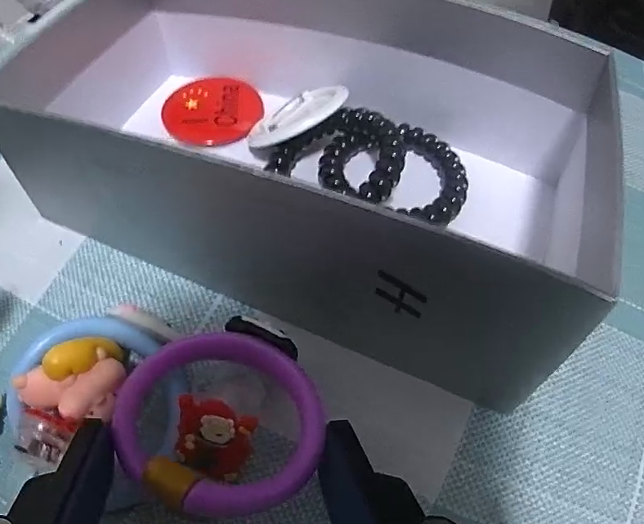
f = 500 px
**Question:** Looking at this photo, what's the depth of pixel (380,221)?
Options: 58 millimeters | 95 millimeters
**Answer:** 95 millimeters

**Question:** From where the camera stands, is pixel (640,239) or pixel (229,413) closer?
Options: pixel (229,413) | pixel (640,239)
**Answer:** pixel (229,413)

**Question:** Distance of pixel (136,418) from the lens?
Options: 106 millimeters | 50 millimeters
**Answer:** 106 millimeters

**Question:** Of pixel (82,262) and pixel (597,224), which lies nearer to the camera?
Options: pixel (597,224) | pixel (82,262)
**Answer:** pixel (597,224)

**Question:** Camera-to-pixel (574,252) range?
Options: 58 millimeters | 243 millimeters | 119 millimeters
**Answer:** 119 millimeters

